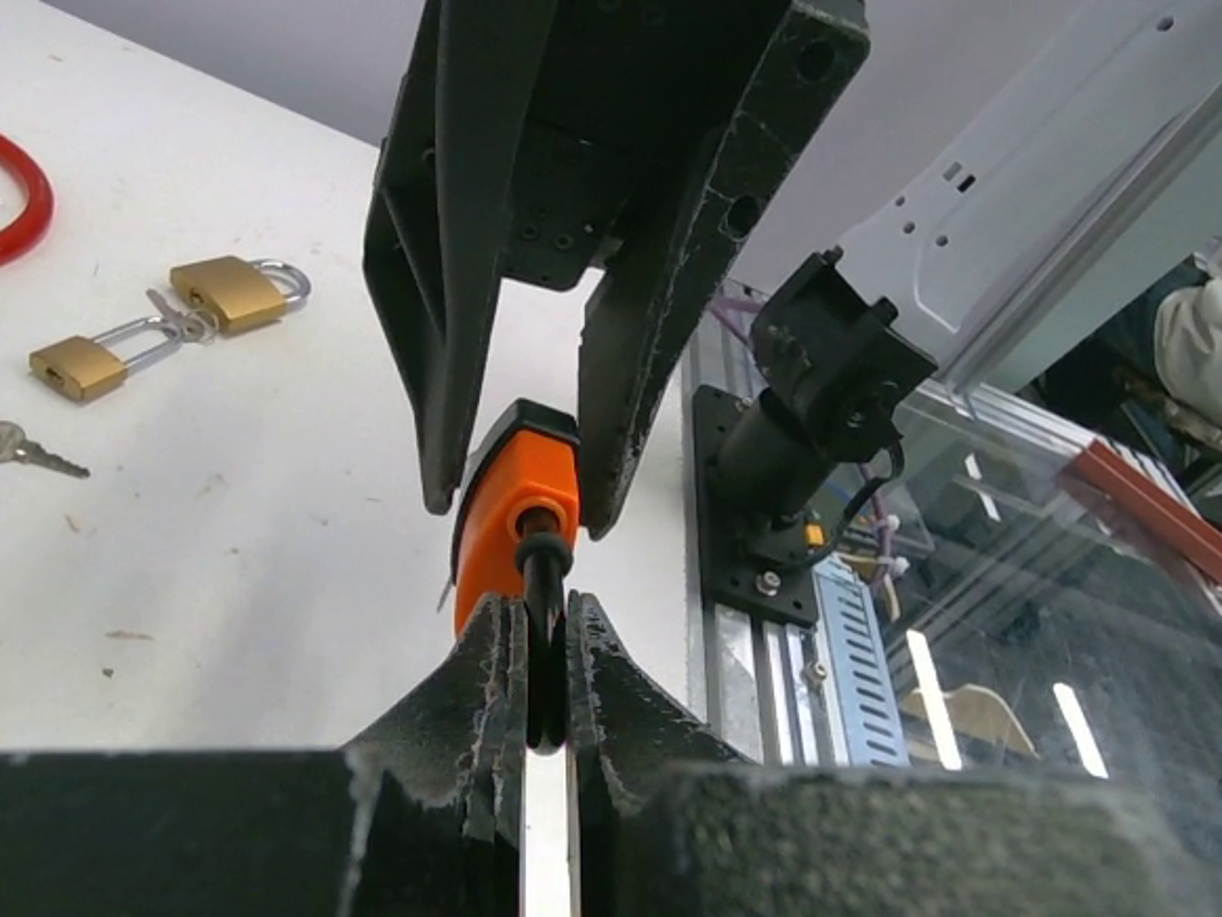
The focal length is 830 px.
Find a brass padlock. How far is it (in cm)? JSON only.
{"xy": [228, 284], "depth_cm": 43.8}
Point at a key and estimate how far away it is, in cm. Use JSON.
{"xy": [5, 442], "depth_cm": 33.4}
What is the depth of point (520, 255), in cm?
21.9
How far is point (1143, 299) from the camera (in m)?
1.66
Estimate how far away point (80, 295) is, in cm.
41.2
